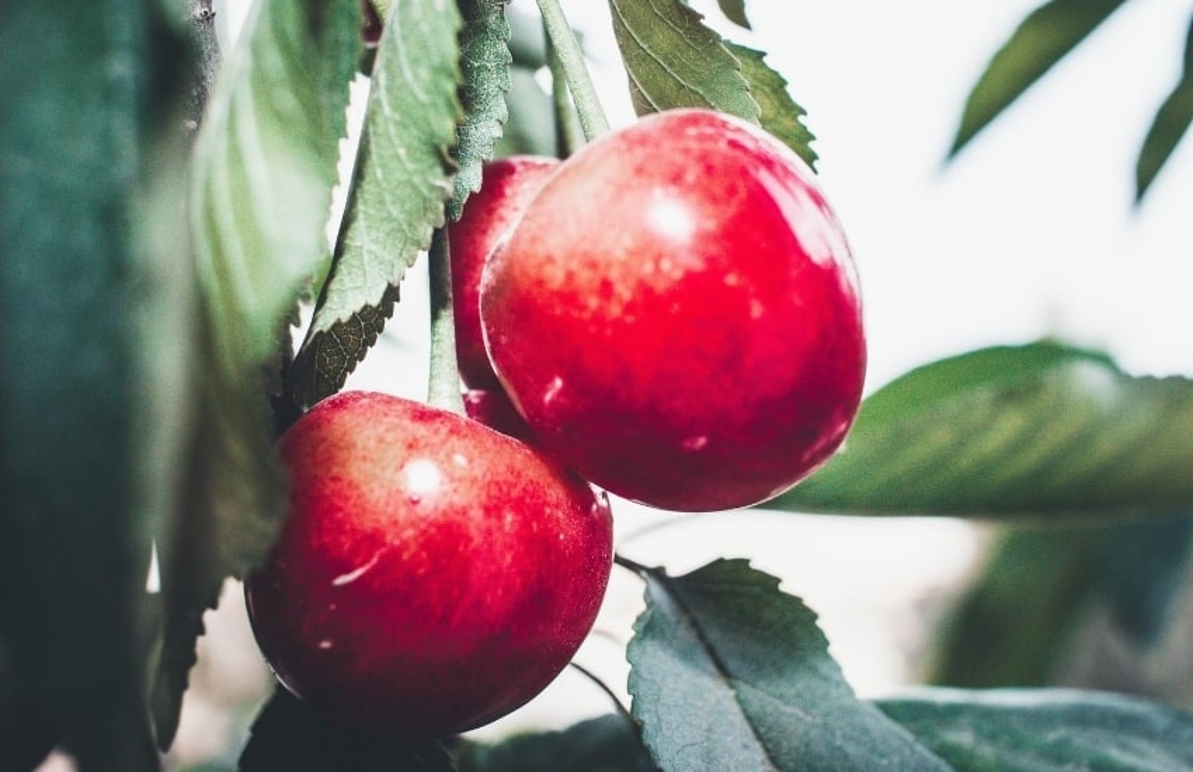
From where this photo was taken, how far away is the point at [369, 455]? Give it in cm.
10

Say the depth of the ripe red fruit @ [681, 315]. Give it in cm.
10

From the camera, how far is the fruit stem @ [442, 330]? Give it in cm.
11

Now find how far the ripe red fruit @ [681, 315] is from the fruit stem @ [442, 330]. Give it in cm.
2

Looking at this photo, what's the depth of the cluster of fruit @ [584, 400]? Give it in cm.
10

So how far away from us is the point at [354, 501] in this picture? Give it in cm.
10

